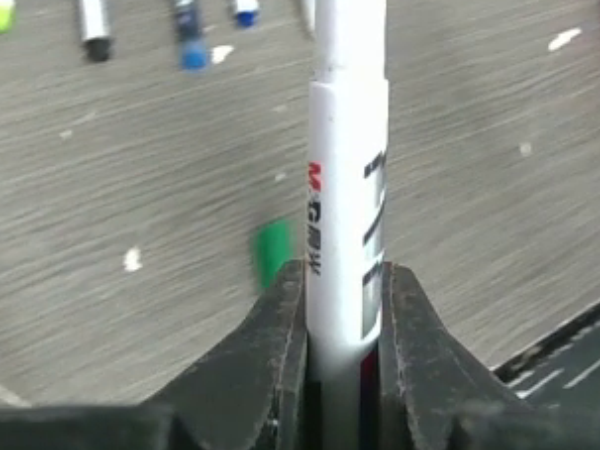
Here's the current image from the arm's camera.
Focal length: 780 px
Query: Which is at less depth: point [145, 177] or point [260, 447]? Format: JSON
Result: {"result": "point [260, 447]"}
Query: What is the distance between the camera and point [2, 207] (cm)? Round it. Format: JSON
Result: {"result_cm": 30}
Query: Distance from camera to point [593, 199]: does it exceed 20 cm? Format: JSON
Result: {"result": true}
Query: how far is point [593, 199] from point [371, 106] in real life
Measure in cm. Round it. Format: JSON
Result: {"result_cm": 40}
